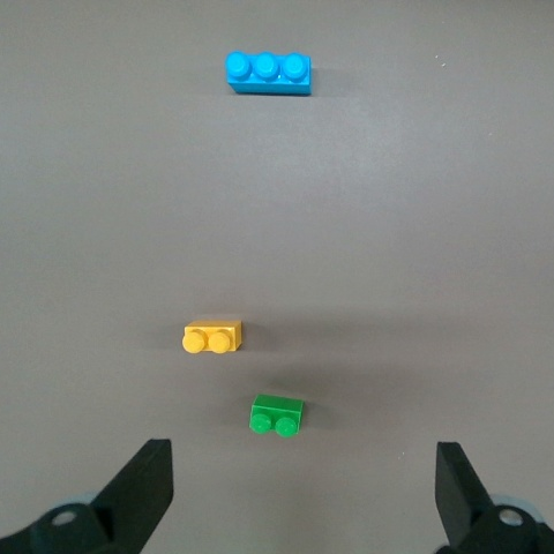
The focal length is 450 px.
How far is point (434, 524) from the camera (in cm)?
62.7
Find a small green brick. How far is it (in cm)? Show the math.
Position in the image: (275, 417)
Edges: (251, 412), (301, 420)
Size in the image = √((301 − 251)² + (420 − 412)²) = 51 px
Physical size ≈ 6.3 cm
Distance from the camera = focal length × physical size ÷ size in the image = 450 × 6.3 ÷ 51 = 55.6 cm
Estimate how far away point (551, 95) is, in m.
0.543
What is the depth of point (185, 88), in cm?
54.1
